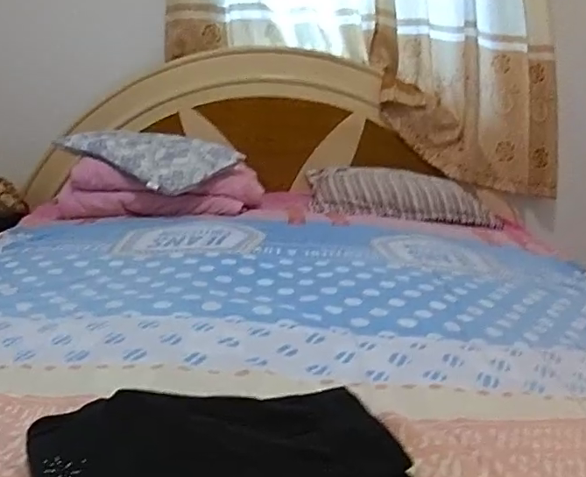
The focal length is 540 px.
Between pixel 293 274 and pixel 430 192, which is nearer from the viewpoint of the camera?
pixel 293 274

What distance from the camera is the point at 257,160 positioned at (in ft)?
6.181

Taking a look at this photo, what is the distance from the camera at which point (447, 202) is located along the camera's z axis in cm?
165.0

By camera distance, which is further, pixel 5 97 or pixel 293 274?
pixel 5 97

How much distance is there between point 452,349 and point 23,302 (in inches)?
24.82

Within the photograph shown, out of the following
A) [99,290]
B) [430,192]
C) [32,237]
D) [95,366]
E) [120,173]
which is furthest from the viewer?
[430,192]

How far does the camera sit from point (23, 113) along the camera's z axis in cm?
181.7

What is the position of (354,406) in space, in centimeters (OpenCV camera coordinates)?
(5.6, 14.0, 44.8)

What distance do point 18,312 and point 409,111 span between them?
1519 millimetres

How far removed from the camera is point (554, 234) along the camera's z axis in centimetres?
201.6

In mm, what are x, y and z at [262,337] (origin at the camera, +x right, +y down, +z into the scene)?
(-38, 124, 671)

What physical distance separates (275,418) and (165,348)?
9.27 inches

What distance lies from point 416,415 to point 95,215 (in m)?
1.140

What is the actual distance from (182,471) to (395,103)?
5.548ft

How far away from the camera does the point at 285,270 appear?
38.19 inches

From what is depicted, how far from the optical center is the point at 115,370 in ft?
1.801

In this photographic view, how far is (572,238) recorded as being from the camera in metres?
2.003

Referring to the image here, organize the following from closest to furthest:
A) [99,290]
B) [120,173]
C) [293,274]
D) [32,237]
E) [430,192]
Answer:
[99,290]
[293,274]
[32,237]
[120,173]
[430,192]

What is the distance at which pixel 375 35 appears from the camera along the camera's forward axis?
183.5 centimetres

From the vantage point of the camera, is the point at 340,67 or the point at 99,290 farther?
the point at 340,67

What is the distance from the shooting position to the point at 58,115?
183.2 centimetres

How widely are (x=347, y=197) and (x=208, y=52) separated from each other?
706mm

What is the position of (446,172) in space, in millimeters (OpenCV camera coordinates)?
(557, -254, 1884)
